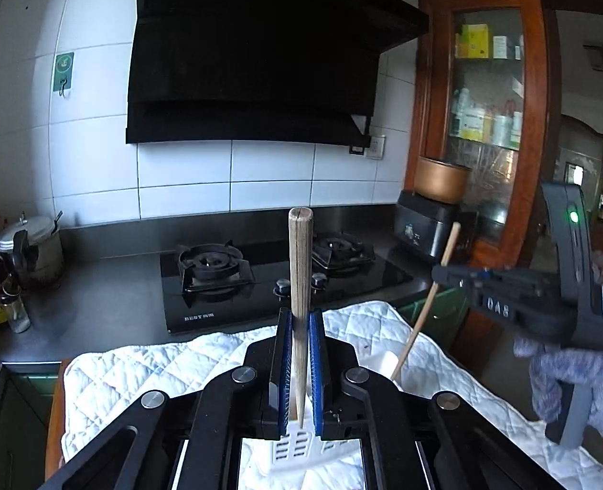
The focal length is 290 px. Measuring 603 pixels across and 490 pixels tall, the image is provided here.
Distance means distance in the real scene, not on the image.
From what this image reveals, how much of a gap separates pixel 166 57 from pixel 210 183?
0.471m

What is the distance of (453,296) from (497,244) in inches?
11.76

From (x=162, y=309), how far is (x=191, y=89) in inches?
25.01

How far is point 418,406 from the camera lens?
6.7 centimetres

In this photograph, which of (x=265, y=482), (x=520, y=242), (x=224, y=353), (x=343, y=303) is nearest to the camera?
(x=265, y=482)

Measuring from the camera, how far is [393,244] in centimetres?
119.8

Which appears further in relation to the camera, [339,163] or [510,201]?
[339,163]

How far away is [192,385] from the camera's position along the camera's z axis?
44.6cm

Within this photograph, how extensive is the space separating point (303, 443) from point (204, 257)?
2.187ft

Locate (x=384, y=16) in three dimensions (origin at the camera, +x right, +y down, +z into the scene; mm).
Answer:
(265, -726, 699)

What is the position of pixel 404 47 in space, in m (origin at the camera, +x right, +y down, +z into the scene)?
(0.490, -0.939, 1.112)

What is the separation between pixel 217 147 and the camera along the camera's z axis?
953 mm

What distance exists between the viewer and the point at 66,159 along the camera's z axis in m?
0.715

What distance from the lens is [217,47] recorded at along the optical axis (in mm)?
729

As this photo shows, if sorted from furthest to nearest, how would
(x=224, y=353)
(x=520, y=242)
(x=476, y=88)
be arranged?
(x=476, y=88) → (x=520, y=242) → (x=224, y=353)

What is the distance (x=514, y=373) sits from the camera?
142.2 cm

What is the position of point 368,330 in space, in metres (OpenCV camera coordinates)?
(0.149, 0.192, 0.631)

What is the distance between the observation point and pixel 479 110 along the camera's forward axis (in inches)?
39.90

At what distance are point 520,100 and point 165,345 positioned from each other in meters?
1.417

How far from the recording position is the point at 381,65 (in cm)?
110.0

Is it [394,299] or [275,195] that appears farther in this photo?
[275,195]

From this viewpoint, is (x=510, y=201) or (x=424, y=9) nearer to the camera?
(x=510, y=201)

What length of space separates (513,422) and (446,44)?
145.1 centimetres
